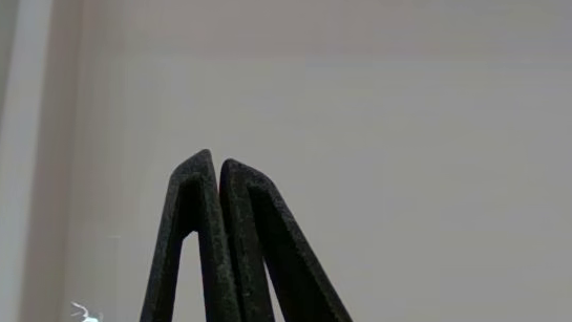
Find the depth of the pale off-white counter located at 443,143. Measure in inches.

13.3 inches

Please verify whether the lens is less than 9 inches from the surface at 450,152.

Nope

Estimate the distance between the camera and the surface at 470,183. Measure in inches.

12.9 inches

Compute the depth of the surface at 134,85 in camera coordinates. Measure in inches.

13.2 inches

